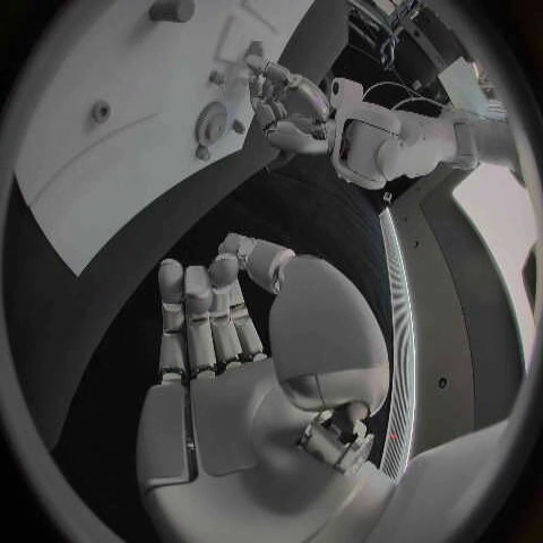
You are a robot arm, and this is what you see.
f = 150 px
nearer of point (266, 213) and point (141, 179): point (141, 179)
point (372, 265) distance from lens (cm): 145.2
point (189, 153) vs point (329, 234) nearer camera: point (189, 153)
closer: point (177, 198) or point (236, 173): point (177, 198)
